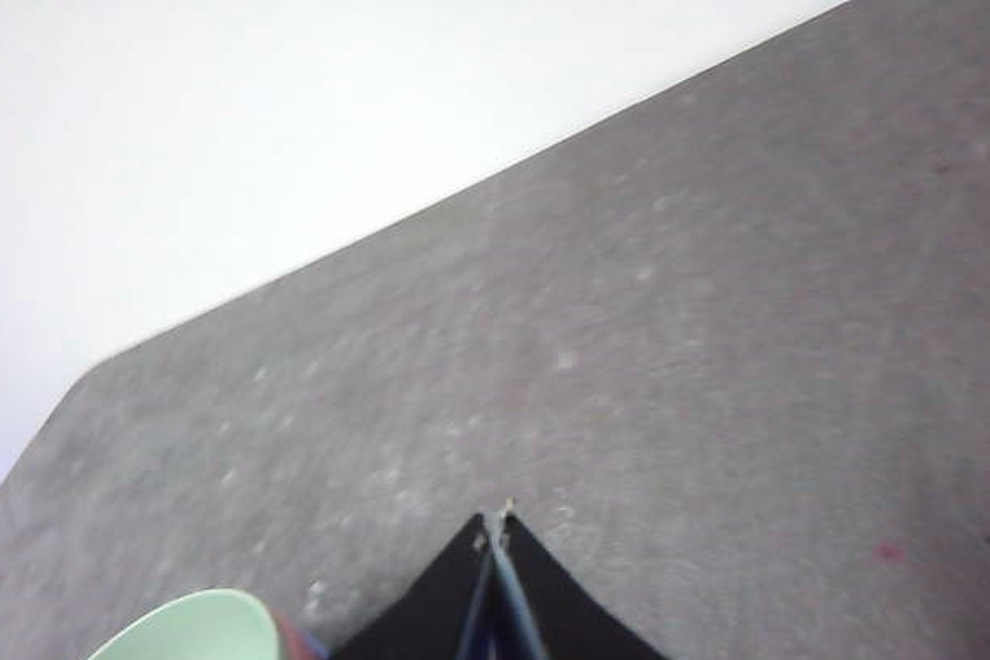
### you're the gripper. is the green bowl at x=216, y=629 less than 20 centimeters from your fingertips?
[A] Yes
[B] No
[B]

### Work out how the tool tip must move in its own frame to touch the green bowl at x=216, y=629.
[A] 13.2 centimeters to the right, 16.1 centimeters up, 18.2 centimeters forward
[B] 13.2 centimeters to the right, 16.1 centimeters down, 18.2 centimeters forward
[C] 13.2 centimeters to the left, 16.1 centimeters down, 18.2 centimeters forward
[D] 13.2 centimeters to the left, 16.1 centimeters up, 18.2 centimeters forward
[C]

